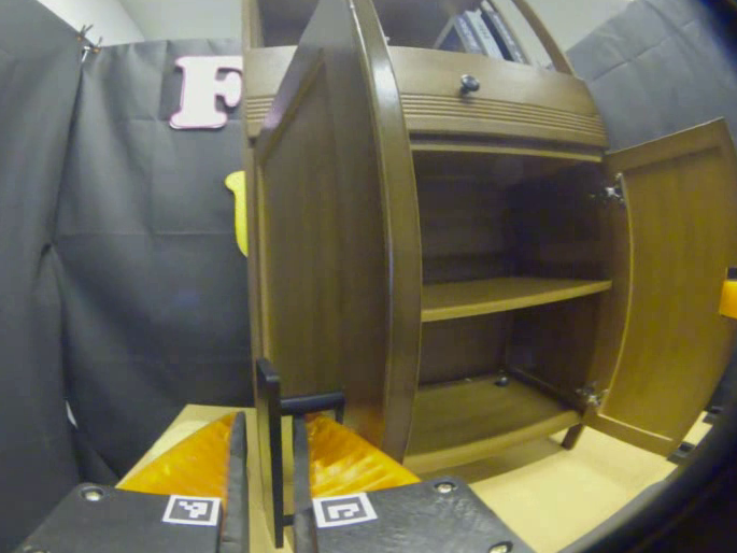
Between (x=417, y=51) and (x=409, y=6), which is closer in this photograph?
(x=417, y=51)

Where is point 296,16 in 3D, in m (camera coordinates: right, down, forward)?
(-0.135, -0.826, 0.702)

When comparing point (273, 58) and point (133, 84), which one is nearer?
point (273, 58)

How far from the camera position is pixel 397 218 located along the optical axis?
0.129 meters

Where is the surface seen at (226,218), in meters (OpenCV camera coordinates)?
(-0.429, -0.198, 0.970)

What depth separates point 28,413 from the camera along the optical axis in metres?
0.474

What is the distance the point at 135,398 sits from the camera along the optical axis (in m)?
0.832

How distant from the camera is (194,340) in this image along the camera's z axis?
0.933 m

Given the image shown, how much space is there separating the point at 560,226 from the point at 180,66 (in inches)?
53.67

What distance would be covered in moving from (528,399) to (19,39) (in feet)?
6.012

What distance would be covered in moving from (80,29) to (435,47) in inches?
58.00

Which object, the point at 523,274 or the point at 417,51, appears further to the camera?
the point at 523,274

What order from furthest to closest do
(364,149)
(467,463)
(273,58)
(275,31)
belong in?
(275,31)
(467,463)
(273,58)
(364,149)

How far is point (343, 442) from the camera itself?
114 millimetres

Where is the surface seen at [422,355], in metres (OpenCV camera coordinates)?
(0.143, 0.222, 0.844)

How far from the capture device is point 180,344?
0.914 meters

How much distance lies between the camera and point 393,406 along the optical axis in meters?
0.133

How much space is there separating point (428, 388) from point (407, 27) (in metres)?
1.098

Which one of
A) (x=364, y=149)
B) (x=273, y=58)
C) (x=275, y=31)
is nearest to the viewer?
(x=364, y=149)

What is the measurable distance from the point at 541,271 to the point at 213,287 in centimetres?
90.0

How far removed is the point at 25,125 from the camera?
504mm

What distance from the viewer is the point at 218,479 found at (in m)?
0.083

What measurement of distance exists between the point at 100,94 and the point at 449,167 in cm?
118.1
